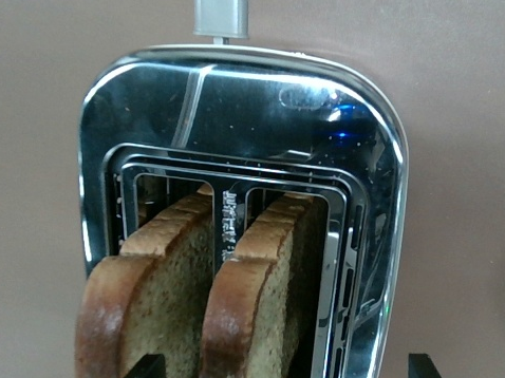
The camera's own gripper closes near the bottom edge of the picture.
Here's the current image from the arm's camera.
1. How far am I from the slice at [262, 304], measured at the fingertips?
2.6 centimeters
